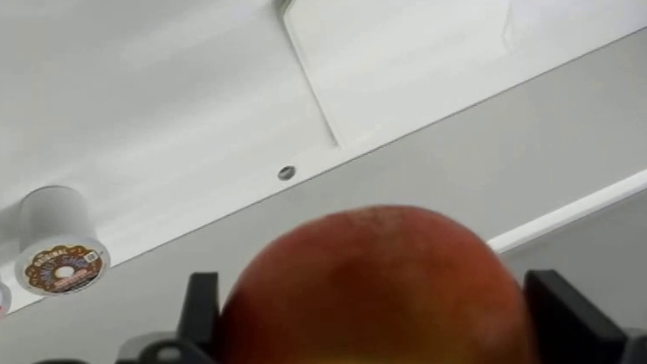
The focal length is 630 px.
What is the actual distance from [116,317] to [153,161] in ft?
0.377

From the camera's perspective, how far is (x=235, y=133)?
0.376 m

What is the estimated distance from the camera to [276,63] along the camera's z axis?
13.86 inches

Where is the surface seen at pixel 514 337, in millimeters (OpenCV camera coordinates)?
(41, 34, 140)

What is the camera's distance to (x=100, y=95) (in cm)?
31.8

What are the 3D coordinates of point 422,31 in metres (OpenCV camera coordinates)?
(0.056, -0.087, 0.381)

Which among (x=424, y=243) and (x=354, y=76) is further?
(x=354, y=76)

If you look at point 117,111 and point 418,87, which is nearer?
point 117,111

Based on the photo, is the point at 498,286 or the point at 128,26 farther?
the point at 128,26

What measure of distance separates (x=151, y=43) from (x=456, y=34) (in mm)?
185

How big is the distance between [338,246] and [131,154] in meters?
0.238

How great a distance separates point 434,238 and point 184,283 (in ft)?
0.939

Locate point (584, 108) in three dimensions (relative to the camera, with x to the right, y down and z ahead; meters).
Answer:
(0.170, -0.047, 0.441)

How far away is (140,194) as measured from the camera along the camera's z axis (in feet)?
1.240

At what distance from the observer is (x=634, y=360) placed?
0.118 metres

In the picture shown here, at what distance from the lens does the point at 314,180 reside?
1.421 ft

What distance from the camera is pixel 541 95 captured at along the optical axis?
1.473ft

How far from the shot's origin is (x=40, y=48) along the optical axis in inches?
11.28

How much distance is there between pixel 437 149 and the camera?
1.431 ft

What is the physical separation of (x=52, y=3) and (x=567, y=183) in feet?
1.025

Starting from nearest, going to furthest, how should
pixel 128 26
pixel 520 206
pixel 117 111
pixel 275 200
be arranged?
pixel 128 26
pixel 117 111
pixel 520 206
pixel 275 200

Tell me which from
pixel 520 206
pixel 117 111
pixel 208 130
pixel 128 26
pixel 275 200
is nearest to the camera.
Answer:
pixel 128 26

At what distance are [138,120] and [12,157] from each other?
69 millimetres
